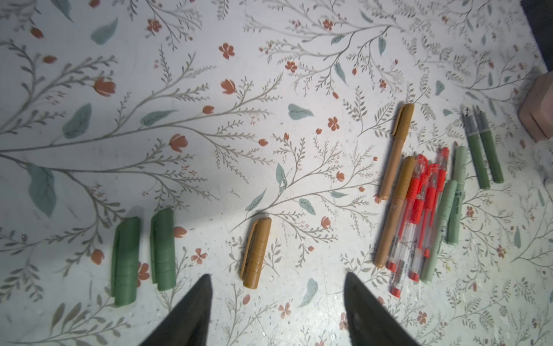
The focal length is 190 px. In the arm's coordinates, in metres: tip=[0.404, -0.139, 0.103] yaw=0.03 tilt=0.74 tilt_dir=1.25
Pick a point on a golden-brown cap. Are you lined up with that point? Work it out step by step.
Golden-brown cap: pixel (257, 253)
Spot straight below the gripper: (248, 254)
Error right in the image: about 0.007 m
Error up in the image: about 0.001 m
Image right, in the arm's axes = (cos(yaw), sin(yaw)) = (cos(0.03), sin(0.03)) = (1.000, 0.030)
Image up, in the arm's axes = (-sin(yaw), cos(yaw)) = (-0.030, 1.000)
Move = error right * image right + error up * image up = 0.007 * (1.000, 0.030) + 0.001 * (-0.030, 1.000) = (0.007, 0.001) m
Target = tip + move = (0.404, -0.139) + (0.007, 0.001) = (0.411, -0.138) m
Length of the move = sqrt(0.007^2 + 0.001^2) = 0.007 m
Lined up (within 0.02 m)? 0.007 < 0.02, so yes
